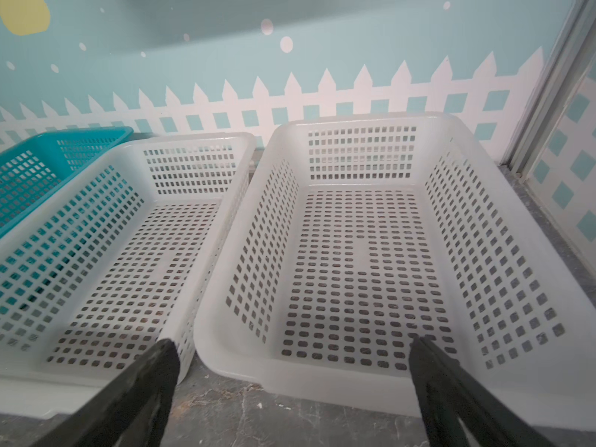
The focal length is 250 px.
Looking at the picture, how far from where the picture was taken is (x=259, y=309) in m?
0.26

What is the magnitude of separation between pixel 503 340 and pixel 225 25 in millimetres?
506

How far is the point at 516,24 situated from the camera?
338 millimetres

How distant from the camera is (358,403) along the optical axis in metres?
0.15

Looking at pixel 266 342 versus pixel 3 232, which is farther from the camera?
pixel 3 232

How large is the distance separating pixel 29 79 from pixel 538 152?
3.141ft

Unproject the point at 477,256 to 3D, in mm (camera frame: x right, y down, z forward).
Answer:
(180, 30, 255)

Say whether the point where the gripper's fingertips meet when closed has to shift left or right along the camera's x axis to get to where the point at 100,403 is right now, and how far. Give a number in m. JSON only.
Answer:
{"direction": "left", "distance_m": 0.047}

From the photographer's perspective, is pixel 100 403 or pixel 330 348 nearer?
pixel 100 403

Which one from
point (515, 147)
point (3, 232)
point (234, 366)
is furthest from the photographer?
point (515, 147)

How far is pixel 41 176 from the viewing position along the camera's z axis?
51.9 centimetres

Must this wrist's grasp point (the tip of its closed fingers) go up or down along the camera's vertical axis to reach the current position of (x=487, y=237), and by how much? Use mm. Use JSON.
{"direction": "up", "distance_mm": 35}

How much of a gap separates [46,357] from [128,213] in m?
0.21

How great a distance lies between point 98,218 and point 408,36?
529 millimetres

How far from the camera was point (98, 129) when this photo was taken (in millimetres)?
489

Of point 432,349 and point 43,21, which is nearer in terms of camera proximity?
point 432,349

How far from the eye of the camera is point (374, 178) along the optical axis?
1.368ft

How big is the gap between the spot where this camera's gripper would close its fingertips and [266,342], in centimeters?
17.7

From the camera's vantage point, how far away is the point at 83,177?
0.36 meters

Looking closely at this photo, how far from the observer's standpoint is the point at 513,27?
0.34 m

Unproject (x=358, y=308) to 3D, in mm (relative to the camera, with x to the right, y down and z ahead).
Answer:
(66, 88, 282)

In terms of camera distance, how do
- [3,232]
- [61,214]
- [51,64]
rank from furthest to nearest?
[51,64], [61,214], [3,232]

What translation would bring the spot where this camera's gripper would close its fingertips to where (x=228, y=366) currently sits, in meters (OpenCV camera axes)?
(-0.042, 0.039, 0.067)

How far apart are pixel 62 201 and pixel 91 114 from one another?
29.2 cm

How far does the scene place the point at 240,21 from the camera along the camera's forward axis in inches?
14.85

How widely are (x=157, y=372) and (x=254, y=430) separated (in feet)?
0.63

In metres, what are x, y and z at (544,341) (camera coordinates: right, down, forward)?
(0.172, 0.076, 0.181)
